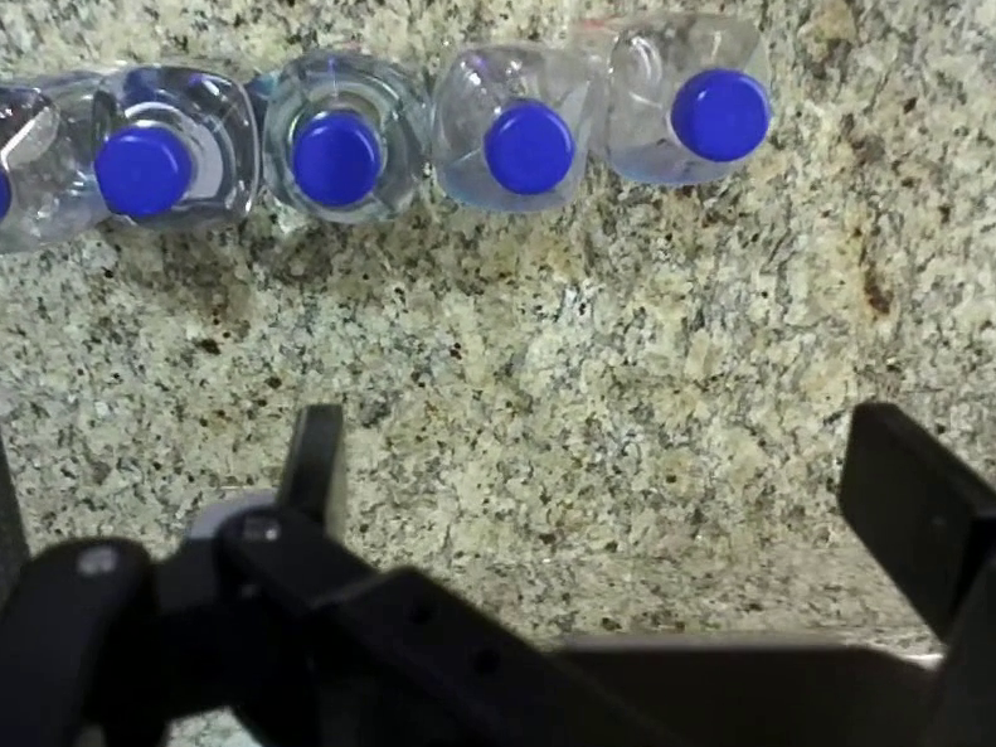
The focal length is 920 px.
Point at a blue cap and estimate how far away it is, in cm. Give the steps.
Location: (722, 105)
Opposite edges: (670, 115), (769, 115)
Size in pixels = 769 − 670 = 99 px
Physical size ≈ 3.2 cm
Depth = focal length × physical size ÷ size in pixels = 920 × 3.2 ÷ 99 = 29.7 cm
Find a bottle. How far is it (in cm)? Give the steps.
Location: (655, 142)
Opposite edges: (666, 13), (684, 182)
Size in pixels = √((684 − 666)² + (182 − 13)²) = 170 px
Physical size ≈ 6.9 cm
Depth = focal length × physical size ÷ size in pixels = 920 × 6.9 ÷ 170 = 37.3 cm
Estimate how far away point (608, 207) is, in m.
0.501
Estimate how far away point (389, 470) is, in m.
0.557
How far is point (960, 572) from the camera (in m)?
0.128
